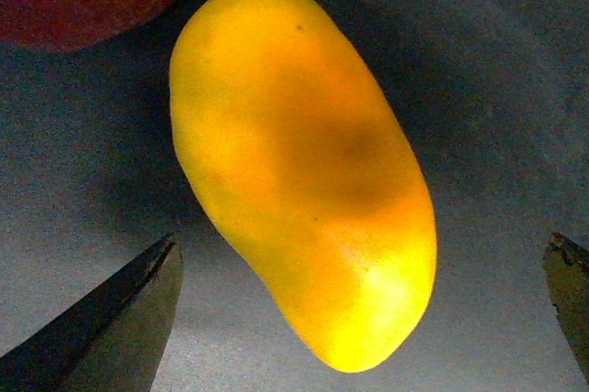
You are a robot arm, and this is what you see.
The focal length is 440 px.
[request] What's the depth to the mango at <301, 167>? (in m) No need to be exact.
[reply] Roughly 0.10 m from the viewpoint.
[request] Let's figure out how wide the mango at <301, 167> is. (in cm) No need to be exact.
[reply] Probably around 6 cm.
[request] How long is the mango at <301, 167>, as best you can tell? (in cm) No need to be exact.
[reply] Looks like 10 cm.
